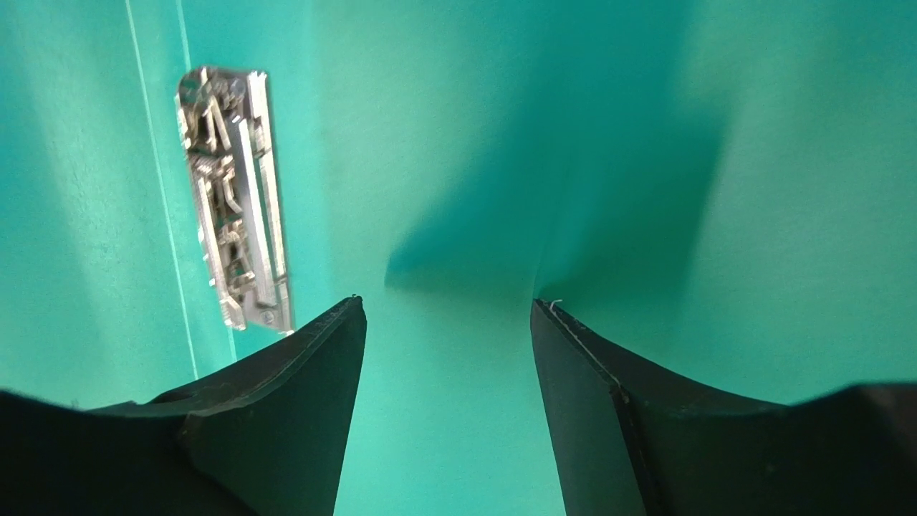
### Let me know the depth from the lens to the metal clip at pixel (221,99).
15.0 cm

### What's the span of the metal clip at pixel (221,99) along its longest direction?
9.8 cm

